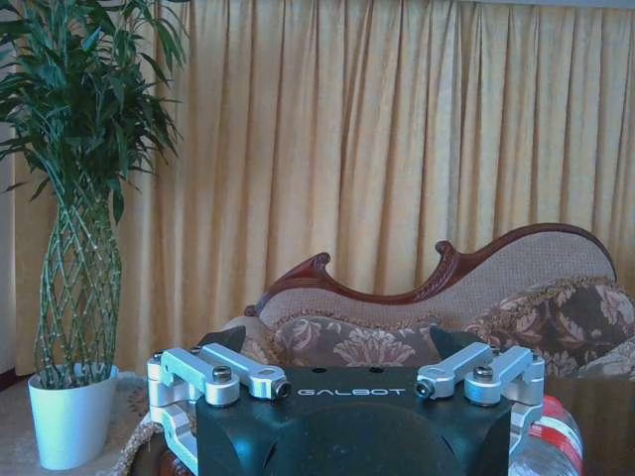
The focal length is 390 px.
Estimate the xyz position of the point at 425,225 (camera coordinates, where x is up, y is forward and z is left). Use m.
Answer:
(0.105, 2.309, -0.626)

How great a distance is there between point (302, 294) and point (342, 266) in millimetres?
654

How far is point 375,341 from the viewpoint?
1.54 meters

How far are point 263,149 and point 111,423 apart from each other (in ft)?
5.42

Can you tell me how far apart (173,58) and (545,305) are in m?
2.28

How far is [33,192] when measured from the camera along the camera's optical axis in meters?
2.22

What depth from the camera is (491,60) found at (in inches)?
89.96

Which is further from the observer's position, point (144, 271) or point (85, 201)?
point (144, 271)

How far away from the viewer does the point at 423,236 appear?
7.595ft

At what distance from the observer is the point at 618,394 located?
557 mm

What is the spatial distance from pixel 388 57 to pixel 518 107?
2.742 ft

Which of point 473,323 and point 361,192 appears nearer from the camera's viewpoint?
point 473,323

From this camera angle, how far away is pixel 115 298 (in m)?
1.73

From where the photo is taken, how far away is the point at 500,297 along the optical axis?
1.72 metres

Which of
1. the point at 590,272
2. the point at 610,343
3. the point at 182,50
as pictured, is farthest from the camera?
the point at 182,50

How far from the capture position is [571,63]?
2.31 metres

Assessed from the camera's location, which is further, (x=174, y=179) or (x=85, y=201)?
(x=174, y=179)

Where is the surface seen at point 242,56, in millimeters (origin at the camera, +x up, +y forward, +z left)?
(1087, 2255, 444)

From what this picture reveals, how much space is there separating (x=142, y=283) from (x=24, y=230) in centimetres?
76.6

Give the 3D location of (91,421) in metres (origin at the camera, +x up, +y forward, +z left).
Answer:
(-0.753, 1.633, 0.958)

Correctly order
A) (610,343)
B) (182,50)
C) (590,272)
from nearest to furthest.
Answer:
1. (610,343)
2. (590,272)
3. (182,50)

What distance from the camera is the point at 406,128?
229.4 centimetres

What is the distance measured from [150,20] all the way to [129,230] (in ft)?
3.69
